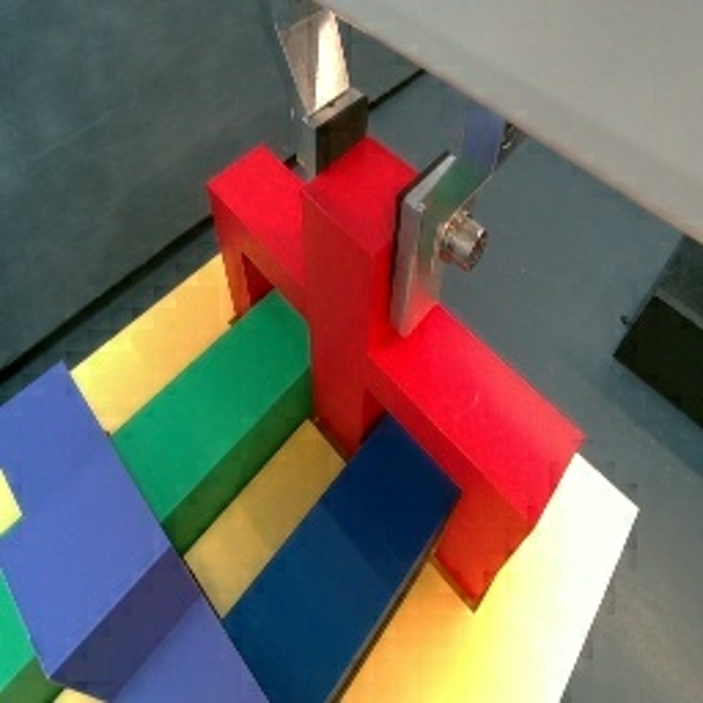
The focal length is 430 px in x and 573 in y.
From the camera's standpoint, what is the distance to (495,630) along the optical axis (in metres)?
0.165

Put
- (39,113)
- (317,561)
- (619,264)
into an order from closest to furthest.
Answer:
1. (317,561)
2. (39,113)
3. (619,264)

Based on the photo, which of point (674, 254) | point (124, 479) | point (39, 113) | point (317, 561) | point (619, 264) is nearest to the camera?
point (124, 479)

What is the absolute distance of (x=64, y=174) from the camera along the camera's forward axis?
11.10 inches

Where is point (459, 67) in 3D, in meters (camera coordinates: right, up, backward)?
(0.019, 0.036, -0.071)

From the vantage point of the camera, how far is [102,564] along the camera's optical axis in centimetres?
10.1

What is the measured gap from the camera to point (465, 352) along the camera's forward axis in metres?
0.141

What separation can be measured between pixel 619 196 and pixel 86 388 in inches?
16.81

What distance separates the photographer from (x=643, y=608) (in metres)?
0.223

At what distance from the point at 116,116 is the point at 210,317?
15.3 cm

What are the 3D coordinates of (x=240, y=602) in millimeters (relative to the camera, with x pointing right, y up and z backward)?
(-34, -62, -142)

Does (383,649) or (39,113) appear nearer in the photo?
(383,649)

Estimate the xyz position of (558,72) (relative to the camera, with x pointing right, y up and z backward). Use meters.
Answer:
(0.030, 0.030, -0.060)

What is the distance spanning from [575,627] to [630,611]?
8.3 centimetres

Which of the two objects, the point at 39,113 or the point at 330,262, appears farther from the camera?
the point at 39,113

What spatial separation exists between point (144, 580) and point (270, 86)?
1.095 ft

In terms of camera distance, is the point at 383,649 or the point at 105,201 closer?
the point at 383,649

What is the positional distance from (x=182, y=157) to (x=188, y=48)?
62mm

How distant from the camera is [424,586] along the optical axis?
0.172 m

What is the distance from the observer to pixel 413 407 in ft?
0.439

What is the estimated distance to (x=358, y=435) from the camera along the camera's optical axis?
0.176 m

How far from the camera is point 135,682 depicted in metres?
0.120

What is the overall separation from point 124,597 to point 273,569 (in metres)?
0.055
